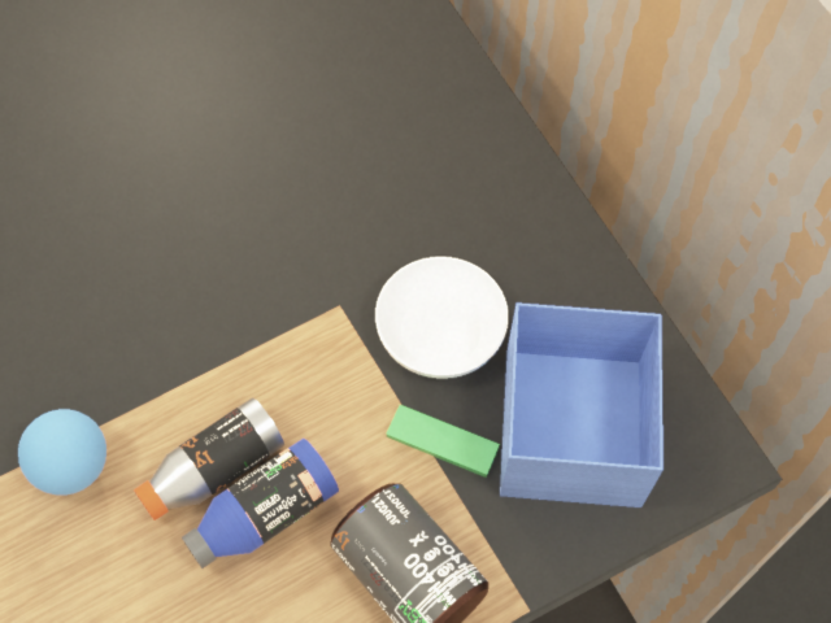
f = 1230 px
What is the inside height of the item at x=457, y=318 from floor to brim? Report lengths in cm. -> 3.0 centimeters
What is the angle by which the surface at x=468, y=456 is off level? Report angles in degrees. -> 0°
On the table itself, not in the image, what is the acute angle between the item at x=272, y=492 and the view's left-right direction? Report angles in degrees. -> 37°
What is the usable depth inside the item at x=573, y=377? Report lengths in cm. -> 9.0 centimeters
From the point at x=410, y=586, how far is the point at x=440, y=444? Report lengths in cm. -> 15.1 centimeters
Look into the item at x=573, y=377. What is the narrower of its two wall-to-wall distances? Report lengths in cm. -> 11.3 centimeters
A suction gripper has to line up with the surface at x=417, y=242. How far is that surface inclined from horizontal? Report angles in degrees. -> 0°
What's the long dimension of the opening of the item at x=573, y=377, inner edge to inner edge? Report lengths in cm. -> 12.9 centimeters
